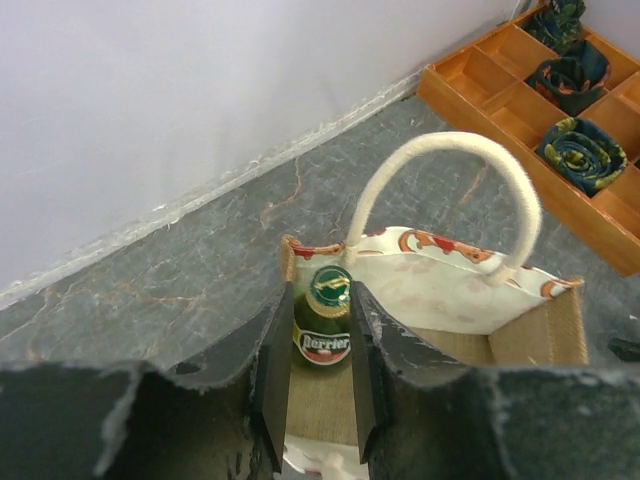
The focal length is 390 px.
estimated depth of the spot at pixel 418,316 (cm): 38
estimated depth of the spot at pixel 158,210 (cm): 42
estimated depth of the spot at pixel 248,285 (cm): 41
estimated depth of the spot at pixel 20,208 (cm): 32
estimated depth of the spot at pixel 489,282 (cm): 29
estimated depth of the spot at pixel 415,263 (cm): 32
